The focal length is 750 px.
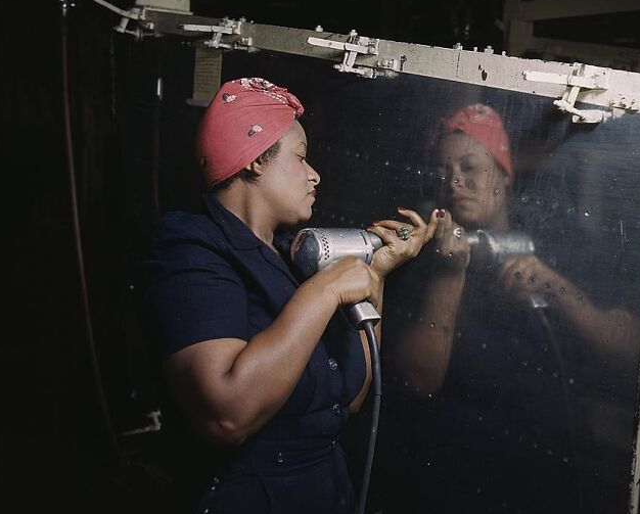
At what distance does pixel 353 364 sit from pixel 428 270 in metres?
0.29

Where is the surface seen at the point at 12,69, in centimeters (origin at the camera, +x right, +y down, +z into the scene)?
(-142, -87, 346)

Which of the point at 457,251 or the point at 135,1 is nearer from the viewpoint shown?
the point at 457,251

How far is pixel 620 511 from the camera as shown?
151 centimetres

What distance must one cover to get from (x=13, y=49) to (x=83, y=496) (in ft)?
6.62

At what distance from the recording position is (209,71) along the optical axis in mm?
2428

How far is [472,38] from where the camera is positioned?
3.21 meters

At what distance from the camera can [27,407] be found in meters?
3.76

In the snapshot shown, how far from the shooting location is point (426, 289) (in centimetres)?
185

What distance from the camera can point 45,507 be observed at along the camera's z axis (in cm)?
307

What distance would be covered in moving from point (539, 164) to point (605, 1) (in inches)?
54.7

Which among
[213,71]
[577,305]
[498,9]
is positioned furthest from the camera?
[498,9]

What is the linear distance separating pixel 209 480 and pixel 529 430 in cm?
75

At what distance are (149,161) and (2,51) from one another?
1.13m

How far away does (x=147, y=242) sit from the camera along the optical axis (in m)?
3.02

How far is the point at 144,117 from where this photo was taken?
113 inches

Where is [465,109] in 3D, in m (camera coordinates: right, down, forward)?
(0.33, -0.33, 1.68)

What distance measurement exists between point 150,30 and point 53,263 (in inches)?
61.5

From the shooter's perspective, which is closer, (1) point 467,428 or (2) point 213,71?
(1) point 467,428

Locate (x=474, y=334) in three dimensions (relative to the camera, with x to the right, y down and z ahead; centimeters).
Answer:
(36, 18, 174)

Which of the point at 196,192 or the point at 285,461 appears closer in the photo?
the point at 285,461

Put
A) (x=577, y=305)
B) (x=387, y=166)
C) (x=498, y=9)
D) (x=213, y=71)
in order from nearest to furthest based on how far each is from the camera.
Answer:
(x=577, y=305)
(x=387, y=166)
(x=213, y=71)
(x=498, y=9)

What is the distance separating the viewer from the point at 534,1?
2.97 metres
